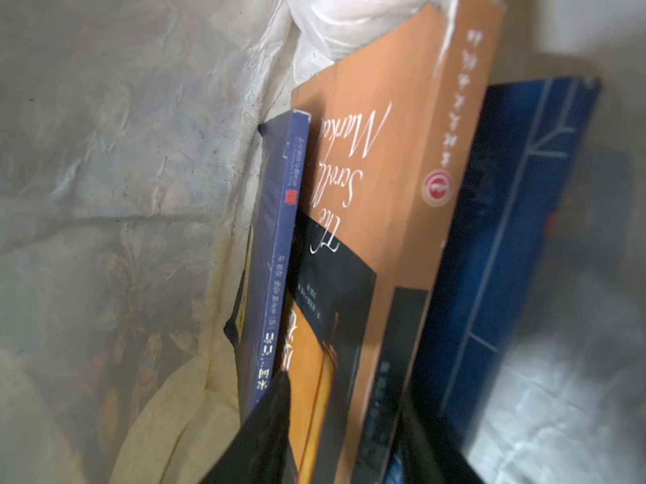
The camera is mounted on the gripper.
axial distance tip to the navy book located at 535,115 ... 1.1 centimeters.
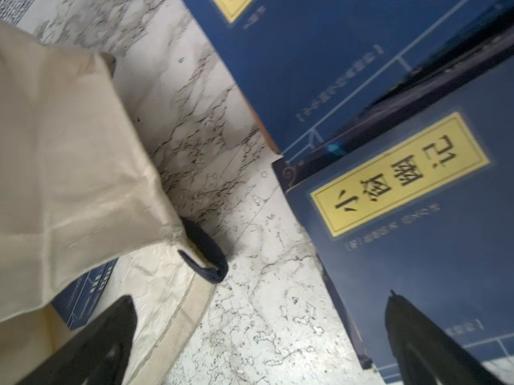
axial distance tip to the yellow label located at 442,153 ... 7.3 centimeters.
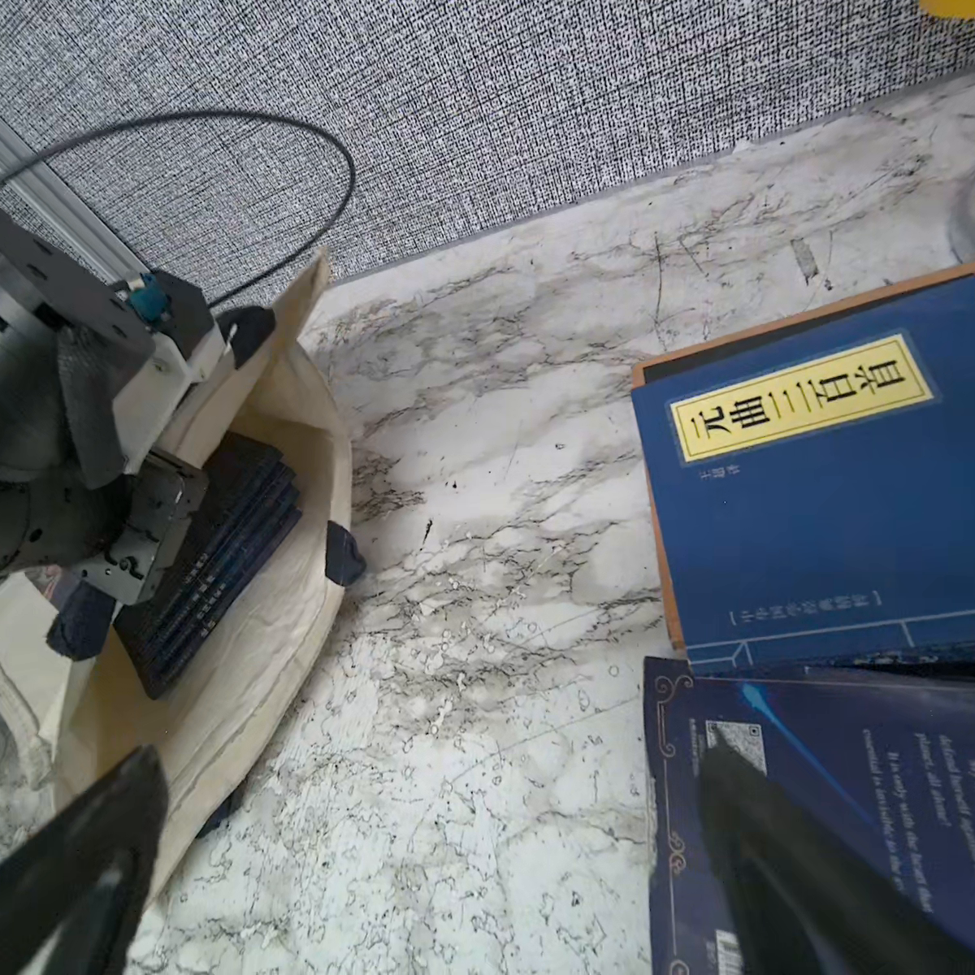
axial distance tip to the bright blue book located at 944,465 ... 12.3 centimeters.
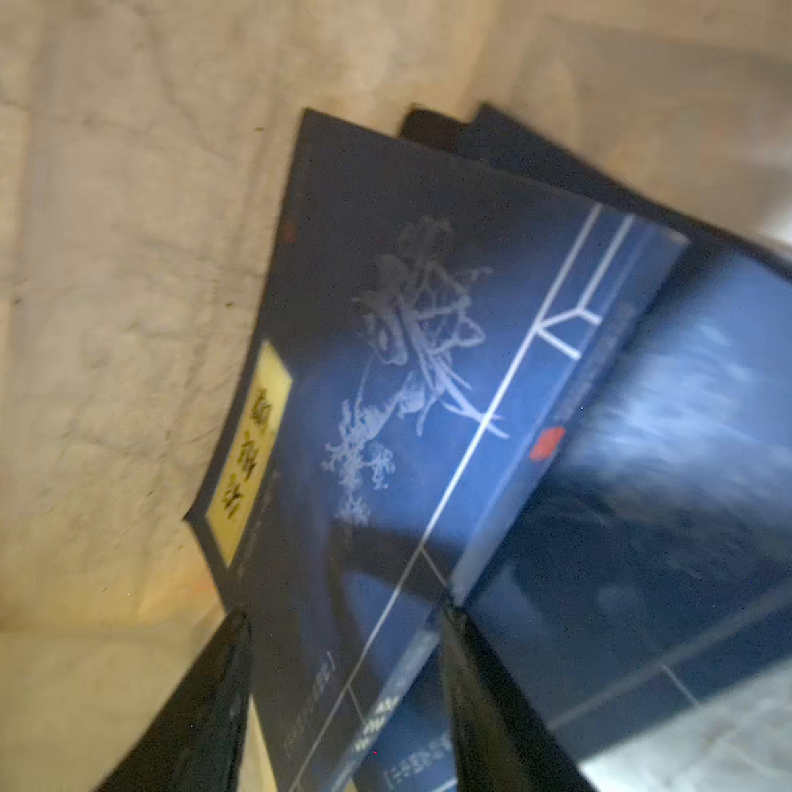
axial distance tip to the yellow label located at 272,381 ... 9.3 centimeters.
